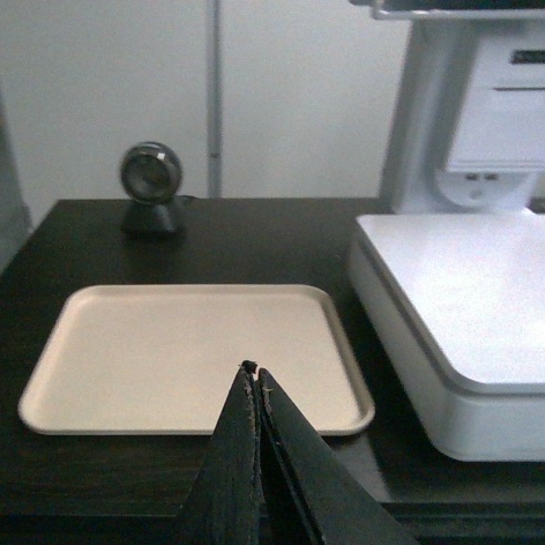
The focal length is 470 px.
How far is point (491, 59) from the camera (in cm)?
49.5
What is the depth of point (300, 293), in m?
0.555
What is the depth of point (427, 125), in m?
0.569
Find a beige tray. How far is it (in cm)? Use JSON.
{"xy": [141, 358], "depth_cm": 46.9}
